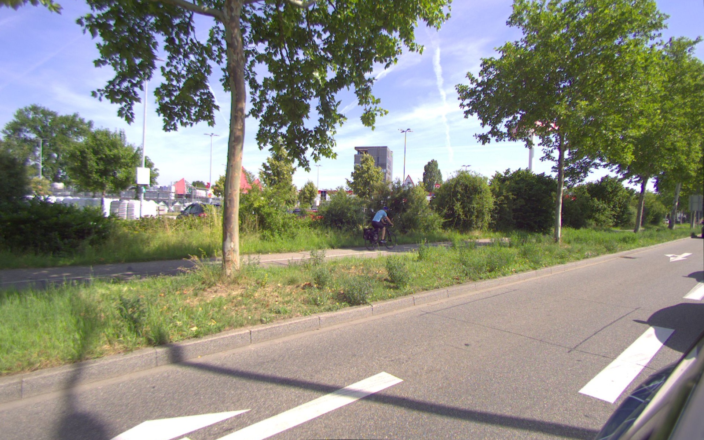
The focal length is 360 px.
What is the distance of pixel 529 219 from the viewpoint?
2914 cm

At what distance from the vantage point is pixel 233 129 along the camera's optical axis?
5858 millimetres

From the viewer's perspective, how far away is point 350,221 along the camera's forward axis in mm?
17854

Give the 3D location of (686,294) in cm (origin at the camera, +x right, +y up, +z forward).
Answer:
(669, -149, 718)

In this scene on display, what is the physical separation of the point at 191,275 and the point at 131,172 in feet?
87.5

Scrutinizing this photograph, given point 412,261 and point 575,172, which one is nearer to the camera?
point 412,261

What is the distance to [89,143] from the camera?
2746 cm

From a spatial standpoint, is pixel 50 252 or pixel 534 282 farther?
pixel 50 252

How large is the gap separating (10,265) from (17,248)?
4.69 feet

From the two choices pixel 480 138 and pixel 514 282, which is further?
pixel 480 138

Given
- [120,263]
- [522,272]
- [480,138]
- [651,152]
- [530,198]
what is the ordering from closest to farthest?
1. [522,272]
2. [120,263]
3. [480,138]
4. [651,152]
5. [530,198]

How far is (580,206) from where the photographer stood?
37.0 m

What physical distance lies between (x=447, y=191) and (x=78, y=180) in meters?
28.0

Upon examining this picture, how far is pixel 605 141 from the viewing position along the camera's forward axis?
16.9 m

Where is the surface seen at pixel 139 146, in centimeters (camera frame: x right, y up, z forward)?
(-1728, 552, 3034)

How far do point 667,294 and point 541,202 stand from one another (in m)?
23.4

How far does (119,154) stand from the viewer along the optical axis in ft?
91.3

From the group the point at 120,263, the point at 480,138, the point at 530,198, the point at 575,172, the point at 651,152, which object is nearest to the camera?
the point at 120,263

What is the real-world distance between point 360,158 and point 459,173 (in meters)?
8.40

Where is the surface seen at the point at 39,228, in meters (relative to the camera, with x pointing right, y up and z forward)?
(-8.44, -0.34, 9.98)

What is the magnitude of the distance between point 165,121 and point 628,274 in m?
12.5

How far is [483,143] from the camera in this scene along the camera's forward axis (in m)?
16.5

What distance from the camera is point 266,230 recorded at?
14507 millimetres
